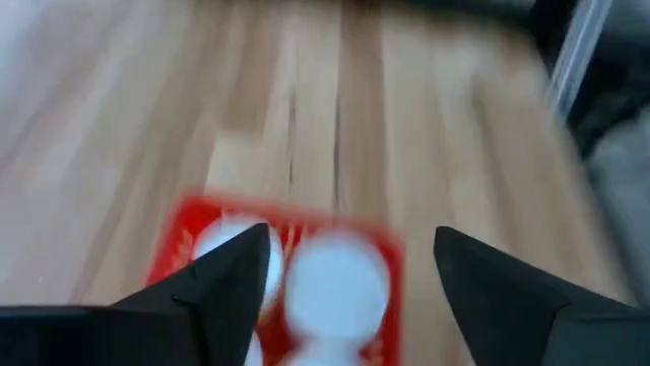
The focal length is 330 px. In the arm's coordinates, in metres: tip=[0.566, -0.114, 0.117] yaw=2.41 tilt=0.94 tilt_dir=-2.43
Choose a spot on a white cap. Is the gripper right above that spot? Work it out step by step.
White cap: pixel (337, 294)
Where the gripper would land: (340, 272)
Error right in the image ≈ -0.001 m
Error up in the image ≈ -0.009 m
Image right, in the arm's axes = (cos(yaw), sin(yaw)) = (cos(2.41), sin(2.41)) = (-0.744, 0.668)
Image up, in the arm's axes = (-sin(yaw), cos(yaw)) = (-0.668, -0.744)
Move = error right · image right + error up · image up = -0.001 · (-0.744, 0.668) + (-0.009) · (-0.668, -0.744) = (0.007, 0.006) m
Target = tip + move = (0.566, -0.114) + (0.007, 0.006) = (0.573, -0.108) m
Length of the move = √(0.007² + 0.006²) = 0.009 m
Lined up (within 0.02 m)? 0.009 < 0.02, so yes
